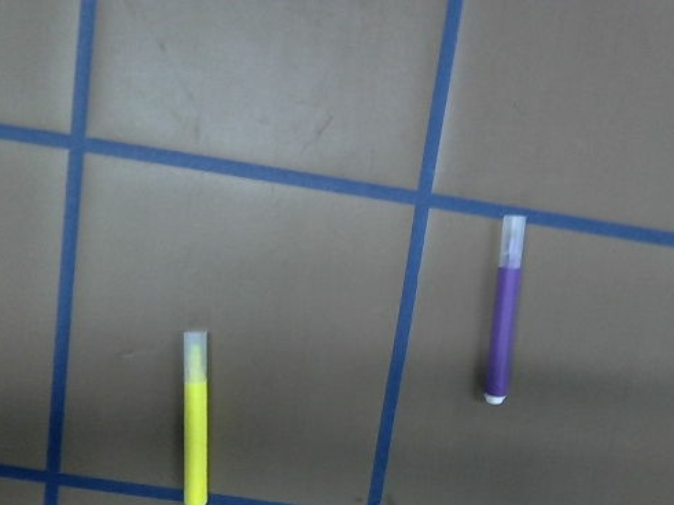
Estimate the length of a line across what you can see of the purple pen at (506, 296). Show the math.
True size ≈ 13.3 cm
Opposite edges: (495, 404), (515, 216)
Size in pixels = √((515 - 495)² + (404 - 216)²) = 189 px
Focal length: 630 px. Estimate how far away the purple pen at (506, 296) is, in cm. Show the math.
Distance from the camera = focal length × true size / size in pixels = 630 × 13.3 / 189 = 44.3 cm
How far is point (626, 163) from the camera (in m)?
0.438
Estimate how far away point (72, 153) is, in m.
0.429
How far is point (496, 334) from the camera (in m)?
0.449
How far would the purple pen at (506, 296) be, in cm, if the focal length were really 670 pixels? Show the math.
Distance from the camera = focal length × true size / size in pixels = 670 × 13.3 / 189 = 47.1 cm
